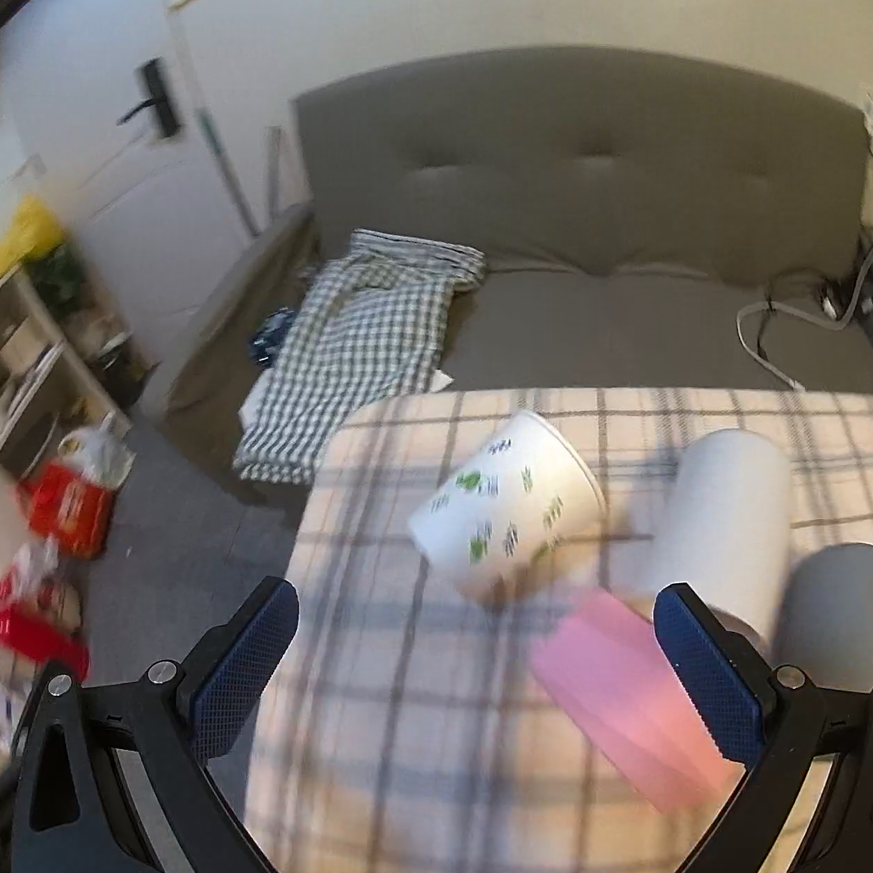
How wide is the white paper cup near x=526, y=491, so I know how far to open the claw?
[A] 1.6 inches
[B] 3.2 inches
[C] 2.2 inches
[C]

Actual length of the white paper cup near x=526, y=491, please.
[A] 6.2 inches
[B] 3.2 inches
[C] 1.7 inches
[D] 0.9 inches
[B]

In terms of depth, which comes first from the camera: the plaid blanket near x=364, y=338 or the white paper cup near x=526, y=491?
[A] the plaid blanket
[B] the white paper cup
[B]

